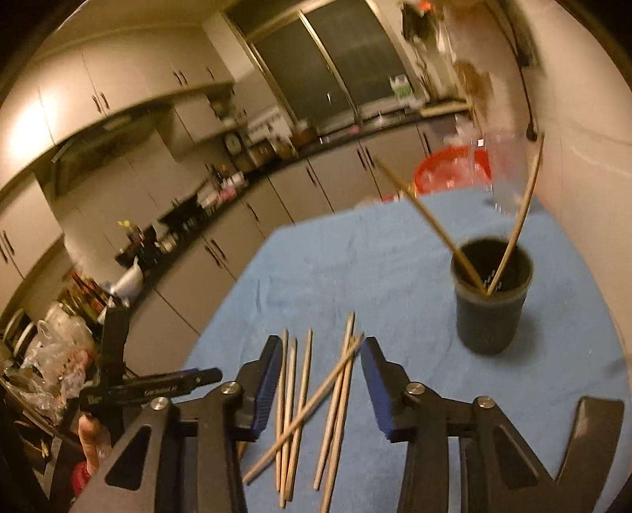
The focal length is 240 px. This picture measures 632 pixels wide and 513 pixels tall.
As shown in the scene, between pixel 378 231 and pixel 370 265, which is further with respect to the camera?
pixel 378 231

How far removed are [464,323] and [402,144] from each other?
1.326m

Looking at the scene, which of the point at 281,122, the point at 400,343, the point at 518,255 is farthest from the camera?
the point at 281,122

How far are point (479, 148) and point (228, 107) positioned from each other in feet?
6.757

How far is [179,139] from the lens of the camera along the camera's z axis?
133.2cm

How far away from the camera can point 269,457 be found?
0.216 m

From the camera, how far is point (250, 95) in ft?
5.305

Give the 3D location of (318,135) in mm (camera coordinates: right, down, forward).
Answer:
(-9, -1188, 1755)

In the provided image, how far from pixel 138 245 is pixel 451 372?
4.053 feet

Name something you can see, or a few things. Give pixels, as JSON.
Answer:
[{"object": "wall", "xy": [593, 158]}]

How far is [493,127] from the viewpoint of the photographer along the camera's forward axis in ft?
2.147

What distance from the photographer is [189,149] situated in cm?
142.1

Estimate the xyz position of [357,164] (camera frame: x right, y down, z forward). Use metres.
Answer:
(0.235, -0.709, 1.373)

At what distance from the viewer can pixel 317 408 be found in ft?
0.820

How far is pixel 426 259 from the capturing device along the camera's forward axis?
353mm

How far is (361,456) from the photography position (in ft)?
0.612

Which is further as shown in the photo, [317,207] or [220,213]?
[317,207]

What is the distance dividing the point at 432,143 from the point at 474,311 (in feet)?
4.355
